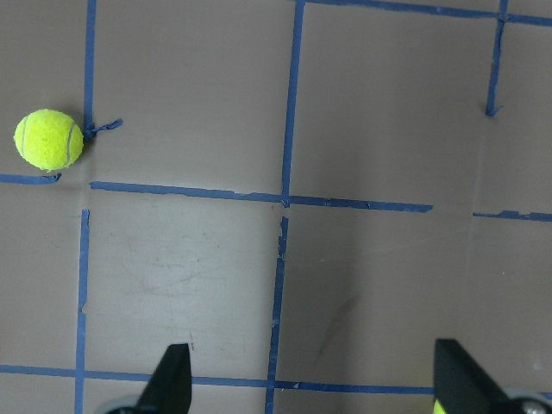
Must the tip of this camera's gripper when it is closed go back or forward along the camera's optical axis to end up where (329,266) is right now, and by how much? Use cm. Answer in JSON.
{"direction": "forward", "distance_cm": 34.1}

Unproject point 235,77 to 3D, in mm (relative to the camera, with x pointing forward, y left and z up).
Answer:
(475, 53, 154)

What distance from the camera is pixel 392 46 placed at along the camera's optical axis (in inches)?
18.83

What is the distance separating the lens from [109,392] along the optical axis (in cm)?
50.7

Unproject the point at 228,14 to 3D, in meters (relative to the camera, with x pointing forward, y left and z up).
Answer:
(0.467, 0.061, 0.225)

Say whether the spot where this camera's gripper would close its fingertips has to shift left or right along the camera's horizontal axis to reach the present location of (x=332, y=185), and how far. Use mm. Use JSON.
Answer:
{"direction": "right", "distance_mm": 53}

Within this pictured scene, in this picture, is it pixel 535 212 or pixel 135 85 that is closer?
pixel 135 85

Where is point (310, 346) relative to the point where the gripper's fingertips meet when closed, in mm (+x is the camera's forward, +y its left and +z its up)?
(351, -27, -121)

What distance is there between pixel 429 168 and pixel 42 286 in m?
0.500

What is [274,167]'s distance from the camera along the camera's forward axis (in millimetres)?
487

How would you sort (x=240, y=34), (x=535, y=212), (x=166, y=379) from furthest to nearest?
1. (x=535, y=212)
2. (x=240, y=34)
3. (x=166, y=379)

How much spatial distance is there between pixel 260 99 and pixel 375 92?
5.51 inches

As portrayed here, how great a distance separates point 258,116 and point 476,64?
0.895ft

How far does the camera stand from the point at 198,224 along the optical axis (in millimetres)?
490

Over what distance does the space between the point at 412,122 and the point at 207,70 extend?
10.06 inches

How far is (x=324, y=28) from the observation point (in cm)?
47.3

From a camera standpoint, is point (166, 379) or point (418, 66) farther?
point (418, 66)

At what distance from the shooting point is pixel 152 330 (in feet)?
1.645

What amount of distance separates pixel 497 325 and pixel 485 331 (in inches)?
0.69

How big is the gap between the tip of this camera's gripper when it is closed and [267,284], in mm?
344

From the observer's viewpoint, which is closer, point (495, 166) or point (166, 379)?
point (166, 379)

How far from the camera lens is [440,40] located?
0.480 metres

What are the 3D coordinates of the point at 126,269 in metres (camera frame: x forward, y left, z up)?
(0.492, 0.189, -0.078)

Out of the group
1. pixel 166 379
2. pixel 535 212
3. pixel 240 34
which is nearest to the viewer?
pixel 166 379

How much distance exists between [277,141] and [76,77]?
247mm

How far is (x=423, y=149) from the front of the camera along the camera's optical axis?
492mm

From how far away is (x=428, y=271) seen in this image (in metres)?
0.507
